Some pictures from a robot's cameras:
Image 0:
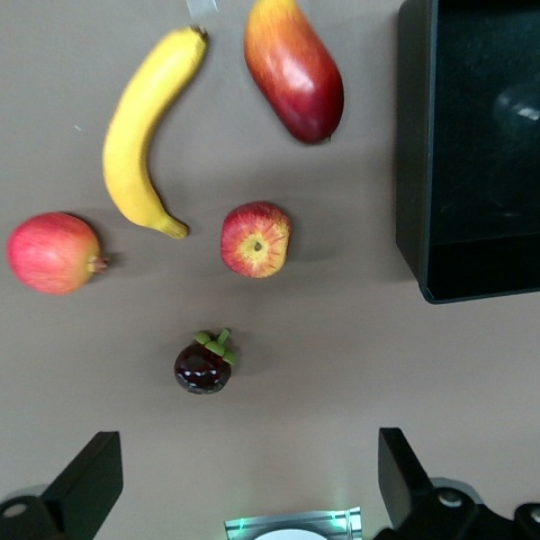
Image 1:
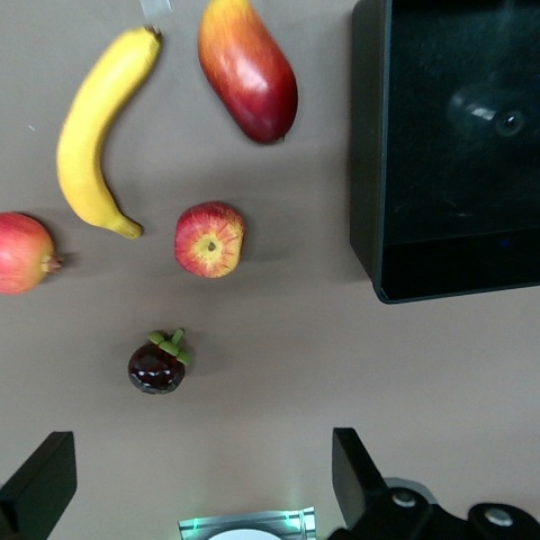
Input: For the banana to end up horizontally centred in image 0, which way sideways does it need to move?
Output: Right.
